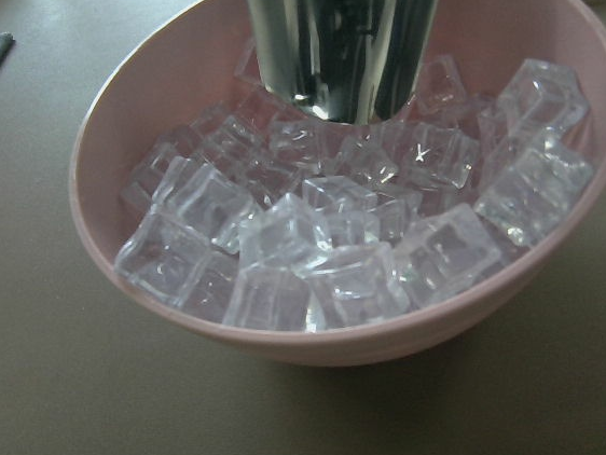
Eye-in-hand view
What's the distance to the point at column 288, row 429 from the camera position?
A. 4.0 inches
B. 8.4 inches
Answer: B
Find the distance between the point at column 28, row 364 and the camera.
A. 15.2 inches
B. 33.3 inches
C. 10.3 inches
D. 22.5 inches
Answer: C
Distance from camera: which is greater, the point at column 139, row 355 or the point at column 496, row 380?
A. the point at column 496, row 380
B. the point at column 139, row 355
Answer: B
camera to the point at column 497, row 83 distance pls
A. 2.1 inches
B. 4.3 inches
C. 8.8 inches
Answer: C
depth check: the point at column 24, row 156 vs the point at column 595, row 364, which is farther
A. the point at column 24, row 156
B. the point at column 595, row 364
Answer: A
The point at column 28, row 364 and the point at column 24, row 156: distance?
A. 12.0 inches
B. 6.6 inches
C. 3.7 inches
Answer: B
